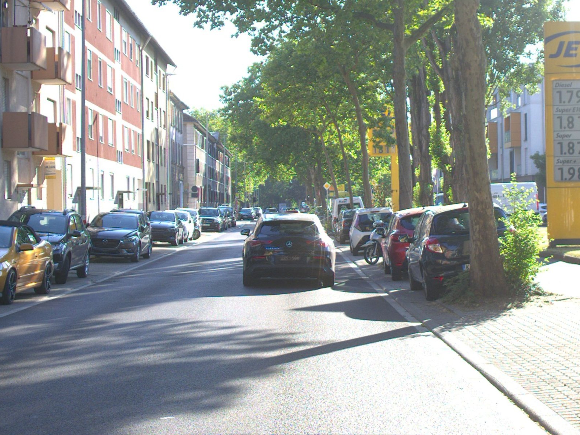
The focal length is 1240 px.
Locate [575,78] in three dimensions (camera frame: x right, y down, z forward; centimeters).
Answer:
(751, -365, 3258)

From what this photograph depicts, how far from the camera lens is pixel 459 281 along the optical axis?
19.0m

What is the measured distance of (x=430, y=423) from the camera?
29.1 ft

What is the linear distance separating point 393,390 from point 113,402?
2.35 m

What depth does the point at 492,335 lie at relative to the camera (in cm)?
1448

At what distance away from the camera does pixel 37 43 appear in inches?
1562

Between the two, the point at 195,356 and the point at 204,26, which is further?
the point at 204,26

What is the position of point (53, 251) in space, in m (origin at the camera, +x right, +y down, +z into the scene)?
(-4.36, 0.62, 22.96)

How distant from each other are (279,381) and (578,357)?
3.08m

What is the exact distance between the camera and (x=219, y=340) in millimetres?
14044

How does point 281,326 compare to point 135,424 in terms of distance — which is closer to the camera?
point 135,424

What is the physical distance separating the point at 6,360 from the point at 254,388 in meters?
3.48

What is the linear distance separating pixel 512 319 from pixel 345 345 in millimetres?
3155

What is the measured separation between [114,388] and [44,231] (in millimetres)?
13272

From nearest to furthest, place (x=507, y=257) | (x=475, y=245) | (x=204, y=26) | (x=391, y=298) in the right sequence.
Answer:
1. (x=507, y=257)
2. (x=475, y=245)
3. (x=391, y=298)
4. (x=204, y=26)

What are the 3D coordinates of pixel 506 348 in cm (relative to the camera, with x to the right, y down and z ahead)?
(229, 138, 1309)

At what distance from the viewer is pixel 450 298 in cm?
1952

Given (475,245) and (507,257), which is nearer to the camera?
(507,257)

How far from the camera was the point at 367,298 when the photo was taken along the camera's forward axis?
2112 cm

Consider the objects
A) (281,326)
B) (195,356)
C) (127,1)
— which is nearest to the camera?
(195,356)

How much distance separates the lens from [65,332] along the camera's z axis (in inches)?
614

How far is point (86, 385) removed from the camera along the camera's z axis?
34.3 feet

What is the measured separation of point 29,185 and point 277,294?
22104 mm
